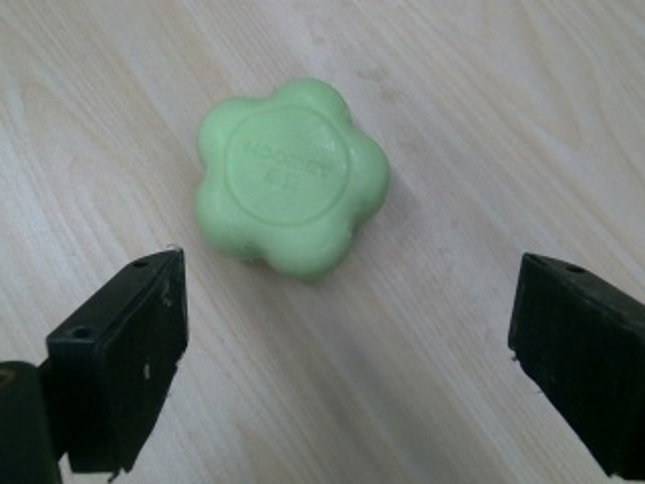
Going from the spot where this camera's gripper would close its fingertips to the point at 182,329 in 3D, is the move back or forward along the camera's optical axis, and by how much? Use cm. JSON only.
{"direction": "back", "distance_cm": 2.2}

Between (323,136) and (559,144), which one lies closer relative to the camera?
(323,136)

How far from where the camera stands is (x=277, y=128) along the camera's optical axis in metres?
0.14

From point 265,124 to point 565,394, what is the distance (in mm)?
104

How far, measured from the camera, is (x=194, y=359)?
0.512ft

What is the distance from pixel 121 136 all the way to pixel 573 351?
161mm

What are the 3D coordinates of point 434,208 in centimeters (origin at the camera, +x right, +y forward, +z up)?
(4.3, 17.0, 1.3)

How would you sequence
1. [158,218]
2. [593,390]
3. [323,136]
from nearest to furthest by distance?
1. [593,390]
2. [323,136]
3. [158,218]

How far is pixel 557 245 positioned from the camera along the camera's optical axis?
0.17 metres

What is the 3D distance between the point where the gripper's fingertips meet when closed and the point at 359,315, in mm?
54

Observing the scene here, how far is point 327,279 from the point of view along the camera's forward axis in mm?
163

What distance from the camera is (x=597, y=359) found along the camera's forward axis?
73mm

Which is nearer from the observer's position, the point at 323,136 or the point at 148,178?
the point at 323,136

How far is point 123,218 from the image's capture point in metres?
0.16

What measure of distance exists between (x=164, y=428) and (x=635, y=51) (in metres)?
0.24

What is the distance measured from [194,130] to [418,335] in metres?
0.12

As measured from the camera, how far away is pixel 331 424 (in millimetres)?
156

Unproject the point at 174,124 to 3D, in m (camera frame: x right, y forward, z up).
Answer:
(-0.058, 0.168, 0.046)

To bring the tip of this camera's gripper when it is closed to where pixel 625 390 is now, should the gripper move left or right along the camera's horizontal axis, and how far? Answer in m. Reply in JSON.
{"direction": "right", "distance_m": 0.042}

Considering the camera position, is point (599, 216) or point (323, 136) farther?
point (599, 216)

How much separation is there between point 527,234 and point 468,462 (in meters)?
0.09

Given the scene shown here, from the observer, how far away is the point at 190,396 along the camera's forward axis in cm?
15.4

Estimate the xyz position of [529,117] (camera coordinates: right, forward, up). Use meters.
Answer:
(0.082, 0.178, 0.050)

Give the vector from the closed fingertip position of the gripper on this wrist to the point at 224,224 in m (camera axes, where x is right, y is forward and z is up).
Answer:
(-0.034, 0.018, 0.014)

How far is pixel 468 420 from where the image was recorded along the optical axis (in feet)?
0.52

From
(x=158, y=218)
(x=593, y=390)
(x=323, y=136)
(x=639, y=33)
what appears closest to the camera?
(x=593, y=390)

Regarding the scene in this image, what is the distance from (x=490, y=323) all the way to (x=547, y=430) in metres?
0.04
